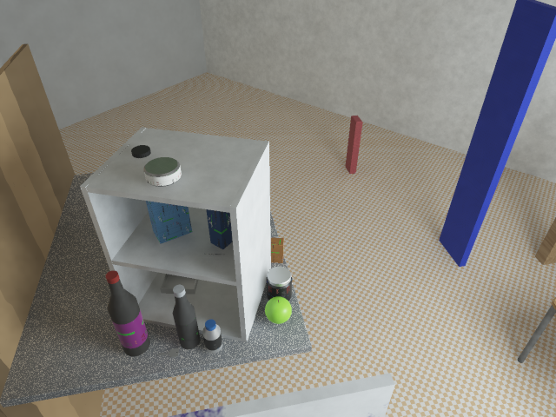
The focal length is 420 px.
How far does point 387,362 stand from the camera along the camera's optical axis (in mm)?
2083

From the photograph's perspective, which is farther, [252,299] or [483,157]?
[483,157]

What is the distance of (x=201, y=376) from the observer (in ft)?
6.64

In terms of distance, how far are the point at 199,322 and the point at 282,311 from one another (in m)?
0.26

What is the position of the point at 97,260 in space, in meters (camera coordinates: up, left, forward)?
(-0.187, 0.651, 1.499)

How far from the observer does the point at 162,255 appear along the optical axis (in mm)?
1149

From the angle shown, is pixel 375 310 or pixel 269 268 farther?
pixel 375 310

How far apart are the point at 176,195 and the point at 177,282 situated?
1.723 ft

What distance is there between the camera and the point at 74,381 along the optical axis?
113.4 cm

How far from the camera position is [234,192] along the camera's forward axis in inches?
38.06

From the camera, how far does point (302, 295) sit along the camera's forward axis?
95.27 inches

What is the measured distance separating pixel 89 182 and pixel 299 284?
1681mm

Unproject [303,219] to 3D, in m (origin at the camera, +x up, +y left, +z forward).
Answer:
(-0.078, -0.183, 2.970)

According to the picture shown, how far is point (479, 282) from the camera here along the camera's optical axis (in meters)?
2.50

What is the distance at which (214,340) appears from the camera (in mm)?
1167

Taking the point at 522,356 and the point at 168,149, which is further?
the point at 522,356

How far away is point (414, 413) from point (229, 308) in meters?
1.14
